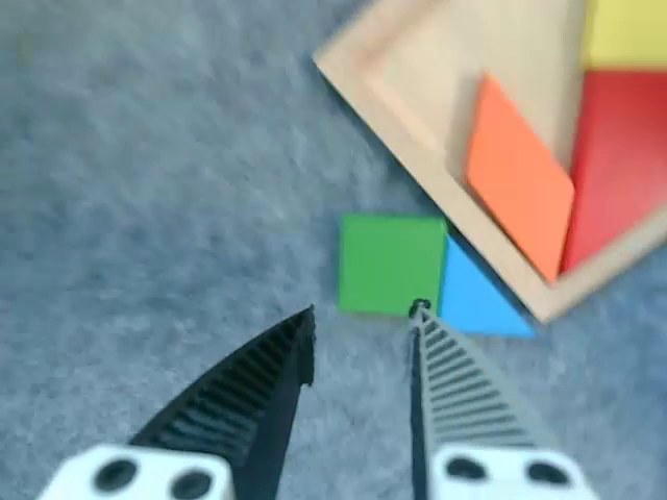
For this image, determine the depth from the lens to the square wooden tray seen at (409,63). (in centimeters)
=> 16.0
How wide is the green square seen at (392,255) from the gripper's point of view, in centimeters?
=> 3.5
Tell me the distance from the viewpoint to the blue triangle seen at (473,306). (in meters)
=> 0.166
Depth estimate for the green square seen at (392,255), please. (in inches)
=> 6.4
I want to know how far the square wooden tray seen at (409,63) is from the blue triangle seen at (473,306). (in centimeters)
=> 8.7
